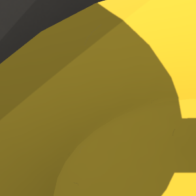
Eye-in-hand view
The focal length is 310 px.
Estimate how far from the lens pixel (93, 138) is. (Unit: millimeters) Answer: 104 millimeters
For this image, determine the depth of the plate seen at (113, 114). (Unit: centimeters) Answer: 9.9 centimeters
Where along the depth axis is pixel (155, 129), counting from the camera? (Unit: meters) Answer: 0.102 meters
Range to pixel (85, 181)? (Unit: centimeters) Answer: 11.3 centimeters
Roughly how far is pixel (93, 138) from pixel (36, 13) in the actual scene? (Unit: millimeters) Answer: 44 millimeters
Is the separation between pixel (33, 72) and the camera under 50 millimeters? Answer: no
